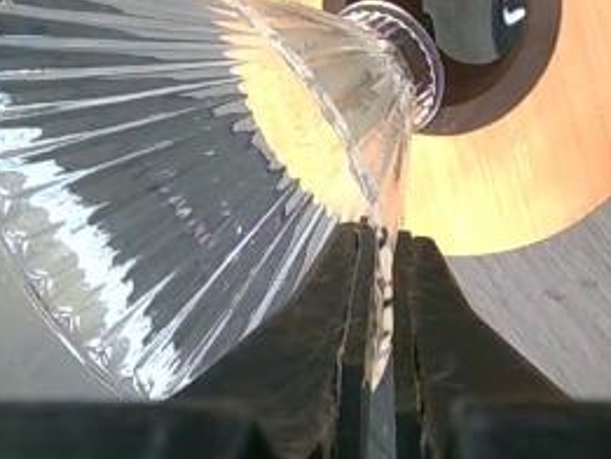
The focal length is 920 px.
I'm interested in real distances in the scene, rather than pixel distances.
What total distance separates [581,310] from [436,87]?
0.174m

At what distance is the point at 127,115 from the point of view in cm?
18.9

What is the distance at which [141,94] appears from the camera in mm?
187

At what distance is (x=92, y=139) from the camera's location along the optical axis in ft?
0.620

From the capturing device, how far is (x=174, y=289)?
19.3cm

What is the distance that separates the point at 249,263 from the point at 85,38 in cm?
5.6

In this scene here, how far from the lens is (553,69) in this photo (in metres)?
0.196

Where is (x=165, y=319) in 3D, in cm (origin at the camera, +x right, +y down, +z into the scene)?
(-2.8, 1.8, 19.2)

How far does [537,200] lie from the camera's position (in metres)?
0.205

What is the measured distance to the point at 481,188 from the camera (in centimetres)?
21.2

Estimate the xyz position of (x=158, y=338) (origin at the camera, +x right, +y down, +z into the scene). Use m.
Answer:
(-0.029, 0.021, 0.191)

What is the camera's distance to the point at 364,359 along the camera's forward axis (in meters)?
0.094

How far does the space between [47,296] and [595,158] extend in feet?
0.388

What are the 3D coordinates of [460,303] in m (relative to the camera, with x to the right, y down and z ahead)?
(0.018, 0.009, 0.108)

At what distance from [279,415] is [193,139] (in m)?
0.122

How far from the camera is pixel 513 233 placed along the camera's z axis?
21.0 cm
